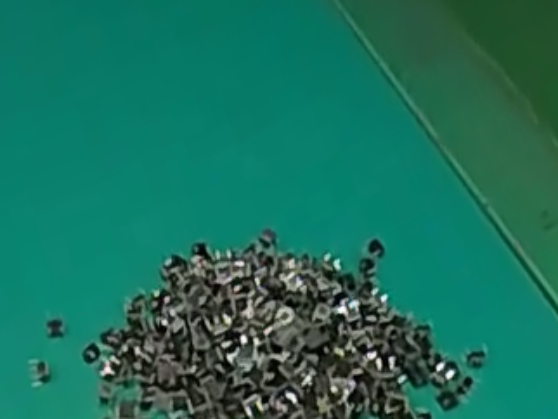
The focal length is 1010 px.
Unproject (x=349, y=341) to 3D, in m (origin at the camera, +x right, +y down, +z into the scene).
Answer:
(0.026, 0.049, 0.377)

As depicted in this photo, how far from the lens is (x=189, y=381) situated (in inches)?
14.22

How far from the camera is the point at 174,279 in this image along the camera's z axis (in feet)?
1.280

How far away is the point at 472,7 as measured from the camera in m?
0.773

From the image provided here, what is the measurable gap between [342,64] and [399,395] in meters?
0.344

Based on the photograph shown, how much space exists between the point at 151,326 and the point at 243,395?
0.044 meters

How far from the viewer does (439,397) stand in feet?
1.242

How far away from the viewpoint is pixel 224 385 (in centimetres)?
36.0

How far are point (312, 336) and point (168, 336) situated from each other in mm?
53

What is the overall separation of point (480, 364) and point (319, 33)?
0.326 metres

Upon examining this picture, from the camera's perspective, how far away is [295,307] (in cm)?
38.1

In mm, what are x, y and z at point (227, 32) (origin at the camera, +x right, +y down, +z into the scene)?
(-34, -115, 663)

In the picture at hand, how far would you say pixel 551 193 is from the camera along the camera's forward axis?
46.2 cm

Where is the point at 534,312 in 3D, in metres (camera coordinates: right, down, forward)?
(0.101, 0.041, 0.412)

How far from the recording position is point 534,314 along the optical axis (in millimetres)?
412

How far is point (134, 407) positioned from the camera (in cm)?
35.6
